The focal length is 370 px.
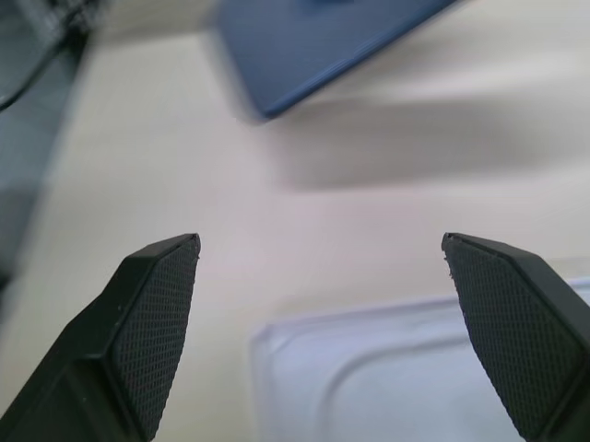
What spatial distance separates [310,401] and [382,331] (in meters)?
0.044

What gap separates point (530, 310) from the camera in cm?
6.6

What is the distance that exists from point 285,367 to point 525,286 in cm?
11.5

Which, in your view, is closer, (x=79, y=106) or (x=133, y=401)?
(x=133, y=401)

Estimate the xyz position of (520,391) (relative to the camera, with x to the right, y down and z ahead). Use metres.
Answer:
(0.044, 0.033, 0.069)

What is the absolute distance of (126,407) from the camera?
61 millimetres

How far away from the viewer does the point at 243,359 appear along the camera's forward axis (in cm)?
15.7

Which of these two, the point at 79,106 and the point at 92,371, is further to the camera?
the point at 79,106

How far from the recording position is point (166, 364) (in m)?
0.075

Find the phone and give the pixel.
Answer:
(312, 46)

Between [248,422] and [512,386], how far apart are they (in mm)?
108

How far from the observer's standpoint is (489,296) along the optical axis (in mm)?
79

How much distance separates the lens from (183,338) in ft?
0.282

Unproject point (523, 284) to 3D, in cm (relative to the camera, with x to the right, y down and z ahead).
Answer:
(4.4, 1.2, 6.9)

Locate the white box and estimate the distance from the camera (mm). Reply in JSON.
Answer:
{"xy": [397, 367], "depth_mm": 159}

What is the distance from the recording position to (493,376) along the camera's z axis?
0.253ft

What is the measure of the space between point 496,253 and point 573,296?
0.053ft

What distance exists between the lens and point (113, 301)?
63 millimetres
